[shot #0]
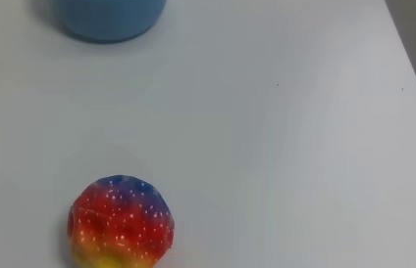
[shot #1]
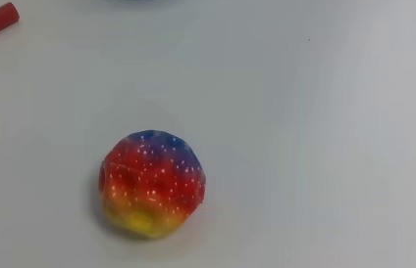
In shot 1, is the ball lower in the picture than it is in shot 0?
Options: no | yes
no
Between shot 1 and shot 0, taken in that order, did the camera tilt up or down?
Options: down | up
up
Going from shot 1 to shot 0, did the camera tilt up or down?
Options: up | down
up
